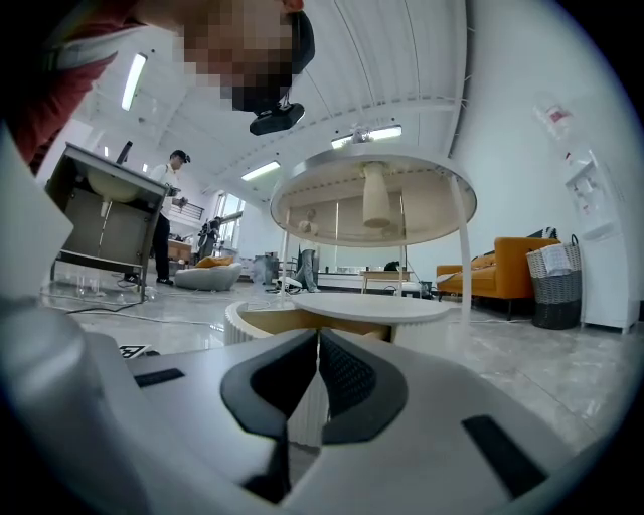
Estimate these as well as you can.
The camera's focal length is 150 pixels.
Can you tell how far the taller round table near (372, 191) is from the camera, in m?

approx. 0.289 m

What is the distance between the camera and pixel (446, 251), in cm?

approx. 269.2 cm

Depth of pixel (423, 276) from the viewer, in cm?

approx. 288.1 cm

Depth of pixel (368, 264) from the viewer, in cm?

approx. 353.1 cm

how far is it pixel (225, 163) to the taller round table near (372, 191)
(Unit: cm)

approx. 421.0 cm

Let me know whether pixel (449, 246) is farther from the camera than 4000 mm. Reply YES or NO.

NO

